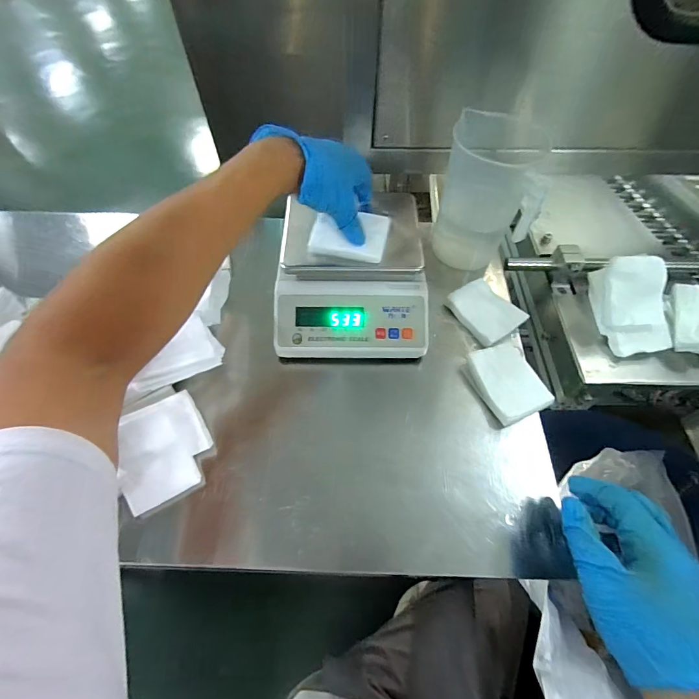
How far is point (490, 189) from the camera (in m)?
0.459
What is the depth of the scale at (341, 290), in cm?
51.0
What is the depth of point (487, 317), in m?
0.512
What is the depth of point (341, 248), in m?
0.466
